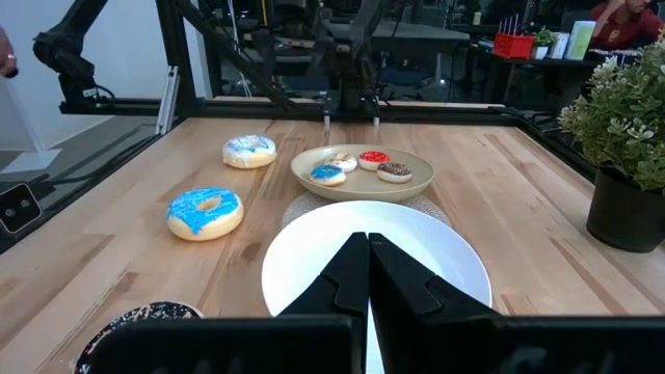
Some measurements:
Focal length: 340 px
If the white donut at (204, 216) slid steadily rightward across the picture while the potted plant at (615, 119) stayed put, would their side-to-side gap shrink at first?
yes
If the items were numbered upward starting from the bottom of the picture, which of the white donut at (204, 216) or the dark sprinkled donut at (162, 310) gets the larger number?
the white donut
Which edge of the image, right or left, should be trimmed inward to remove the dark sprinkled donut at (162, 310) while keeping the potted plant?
left
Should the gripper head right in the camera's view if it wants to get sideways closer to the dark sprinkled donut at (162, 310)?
no
